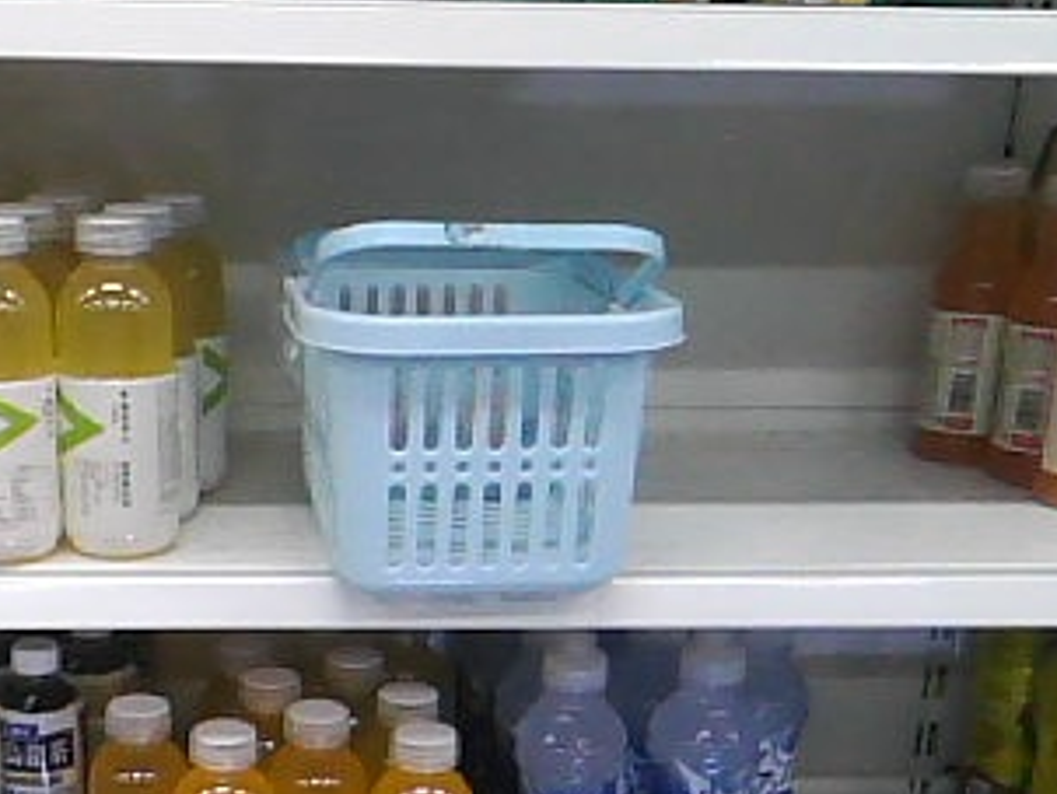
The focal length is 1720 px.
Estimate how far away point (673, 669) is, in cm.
110.3
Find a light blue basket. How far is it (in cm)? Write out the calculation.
Pixel: (484, 407)
Edges: (483, 225), (483, 599)
Apparent span = 599 − 225 = 374 px
Real span ≈ 19.2 cm
Distance from the camera = focal length × real span / apparent span = 1720 × 19.2 / 374 = 88.3 cm
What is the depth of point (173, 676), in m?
1.155
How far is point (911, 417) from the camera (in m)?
1.290
